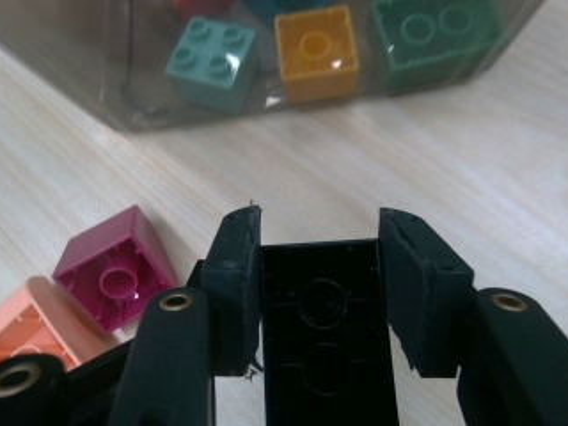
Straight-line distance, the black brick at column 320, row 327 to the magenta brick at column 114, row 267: 0.09 m.
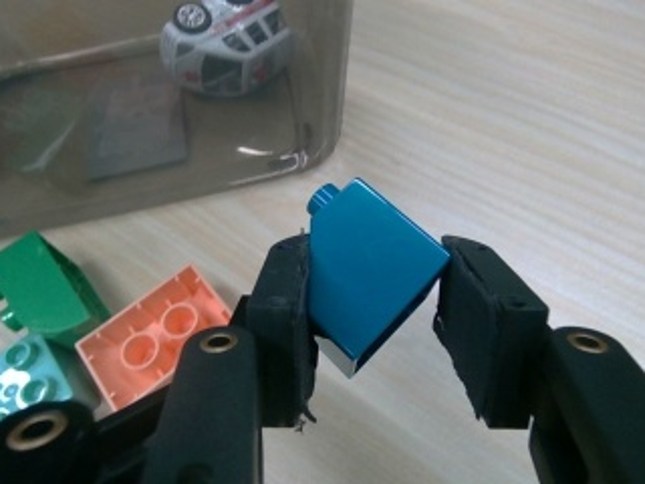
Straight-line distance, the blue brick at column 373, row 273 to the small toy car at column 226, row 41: 0.16 m.
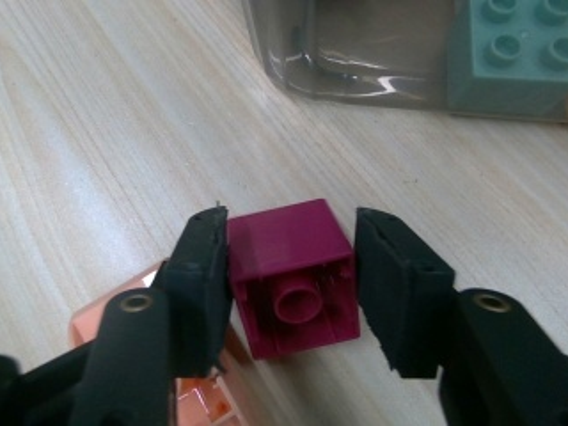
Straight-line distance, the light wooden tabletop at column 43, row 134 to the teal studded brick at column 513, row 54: 0.16 m.
